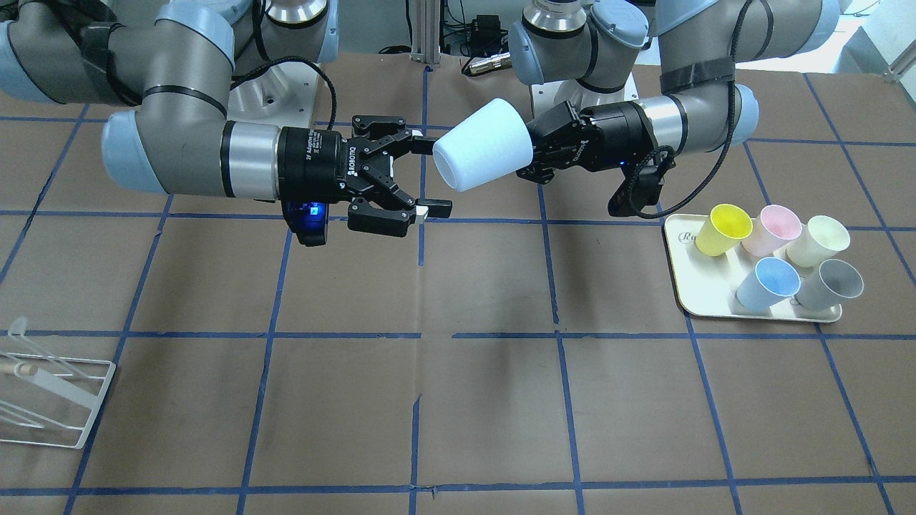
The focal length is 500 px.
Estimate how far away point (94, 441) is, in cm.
74.4
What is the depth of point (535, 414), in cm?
79.6
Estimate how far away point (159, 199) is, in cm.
96.6
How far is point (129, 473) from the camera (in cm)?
72.1
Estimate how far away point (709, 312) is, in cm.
89.5
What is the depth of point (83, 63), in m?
0.474
